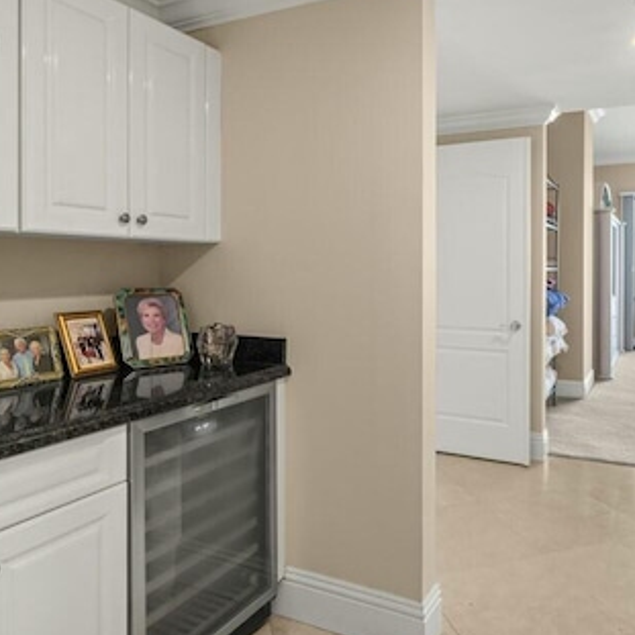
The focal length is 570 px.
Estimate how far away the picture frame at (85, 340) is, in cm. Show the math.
Edge pixels: (77, 311), (94, 375)
Actual size ≈ 24.0 cm
Apparent size = √((94 - 77)² + (375 - 311)²) = 66 px
Distance from the camera = focal length · actual size / apparent size = 570 · 24.0 / 66 = 207.3 cm
